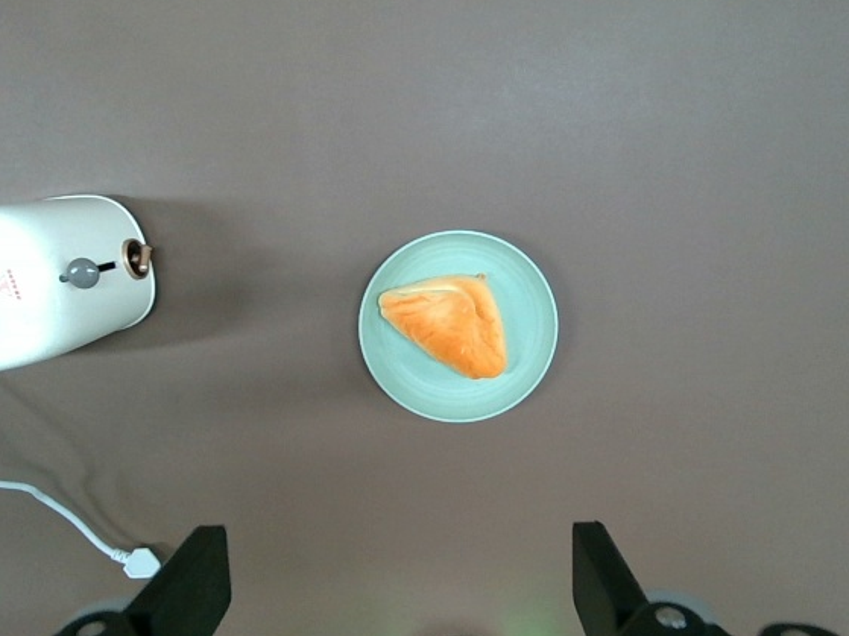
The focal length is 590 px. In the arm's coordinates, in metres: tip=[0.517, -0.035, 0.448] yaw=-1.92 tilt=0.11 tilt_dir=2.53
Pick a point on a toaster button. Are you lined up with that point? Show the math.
Toaster button: pixel (85, 270)
Spot straight below the gripper: (447, 266)
Gap right in the picture ~ -0.279 m
Gap up in the picture ~ 0.023 m
Picture right, in the arm's axes = (cos(yaw), sin(yaw)) = (cos(-1.92), sin(-1.92)) = (-0.342, -0.940)
Picture up, in the arm's axes = (-sin(yaw), cos(yaw)) = (0.940, -0.342)
Move = gap right * picture right + gap up * picture up = -0.279 * (-0.342, -0.940) + 0.023 * (0.940, -0.342) = (0.117, 0.254) m
Target = tip + move = (0.517, -0.035) + (0.117, 0.254) = (0.634, 0.219) m
Distance to move = sqrt(0.117**2 + 0.254**2) = 0.280 m
Lined up (within 0.02 m)? 0.280 >= 0.02, so no
